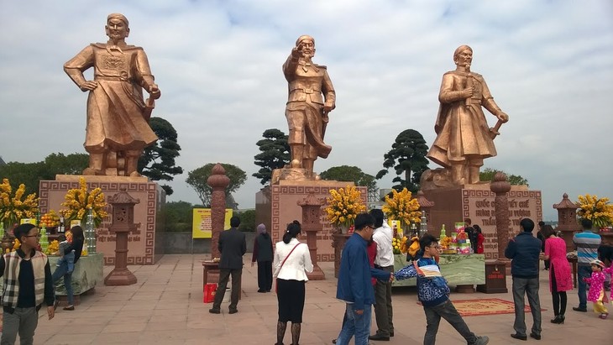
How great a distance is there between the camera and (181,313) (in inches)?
254

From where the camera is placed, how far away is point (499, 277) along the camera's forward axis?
8.26 metres

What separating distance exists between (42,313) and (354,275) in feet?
15.7

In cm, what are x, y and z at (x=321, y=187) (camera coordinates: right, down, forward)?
(42, 43, 1366)

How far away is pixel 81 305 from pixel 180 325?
88.0 inches

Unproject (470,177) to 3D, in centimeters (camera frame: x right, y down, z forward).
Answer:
(483, 15, 1402)

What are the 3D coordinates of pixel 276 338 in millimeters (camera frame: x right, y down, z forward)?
(-316, 1763, 5055)

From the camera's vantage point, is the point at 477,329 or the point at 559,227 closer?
the point at 477,329

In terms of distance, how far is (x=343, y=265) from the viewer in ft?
13.7

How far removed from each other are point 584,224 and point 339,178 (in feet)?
95.3

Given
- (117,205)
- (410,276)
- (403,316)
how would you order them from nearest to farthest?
(410,276), (403,316), (117,205)

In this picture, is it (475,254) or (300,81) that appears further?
(300,81)

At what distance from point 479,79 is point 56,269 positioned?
471 inches

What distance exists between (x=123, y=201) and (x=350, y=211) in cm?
445

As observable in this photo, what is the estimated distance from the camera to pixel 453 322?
4.29 m

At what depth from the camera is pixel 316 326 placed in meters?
5.68

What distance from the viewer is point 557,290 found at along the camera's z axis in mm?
5992

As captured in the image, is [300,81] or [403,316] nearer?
[403,316]

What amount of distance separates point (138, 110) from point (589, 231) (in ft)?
35.5

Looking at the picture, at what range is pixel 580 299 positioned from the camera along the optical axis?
670cm

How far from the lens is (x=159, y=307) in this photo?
6855mm

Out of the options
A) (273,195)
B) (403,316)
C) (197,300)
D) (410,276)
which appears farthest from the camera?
(273,195)

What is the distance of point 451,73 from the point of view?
13797 mm
